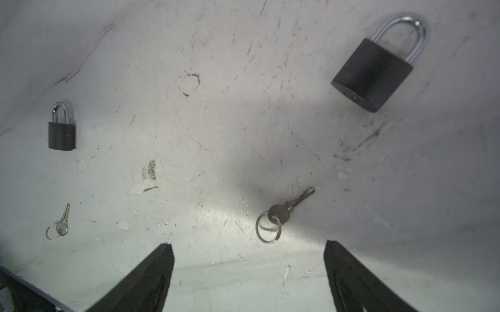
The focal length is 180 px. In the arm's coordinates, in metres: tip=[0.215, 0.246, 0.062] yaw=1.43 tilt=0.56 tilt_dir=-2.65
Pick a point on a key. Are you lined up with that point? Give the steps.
Key: pixel (278, 211)
Where the gripper would land: (265, 218)
Gap right in the picture ≈ 0.010 m
Gap up in the picture ≈ 0.006 m
Picture right, in the arm's axes = (cos(yaw), sin(yaw)) = (cos(1.43), sin(1.43)) = (0.140, 0.990)
Picture up, in the arm's axes = (-sin(yaw), cos(yaw)) = (-0.990, 0.140)
Move = gap right * picture right + gap up * picture up = 0.010 * (0.140, 0.990) + 0.006 * (-0.990, 0.140) = (-0.005, 0.011) m
Target = tip + move = (0.215, 0.246) + (-0.005, 0.011) = (0.210, 0.257) m
Length of the move = sqrt((-0.005)^2 + 0.011^2) = 0.012 m
Lined up (within 0.02 m)? 0.012 < 0.02, so yes
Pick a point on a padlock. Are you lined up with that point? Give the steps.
Padlock: pixel (374, 72)
Where the gripper would land: (265, 218)
Gap right in the picture ≈ 0.068 m
Gap up in the picture ≈ 0.093 m
Picture right, in the arm's axes = (cos(yaw), sin(yaw)) = (cos(1.43), sin(1.43)) = (0.140, 0.990)
Picture up, in the arm's axes = (-sin(yaw), cos(yaw)) = (-0.990, 0.140)
Move = gap right * picture right + gap up * picture up = 0.068 * (0.140, 0.990) + 0.093 * (-0.990, 0.140) = (-0.083, 0.080) m
Target = tip + move = (0.215, 0.246) + (-0.083, 0.080) = (0.132, 0.326) m
Length of the move = sqrt((-0.083)^2 + 0.080^2) = 0.115 m
Lined up (within 0.02 m)? 0.115 >= 0.02, so no
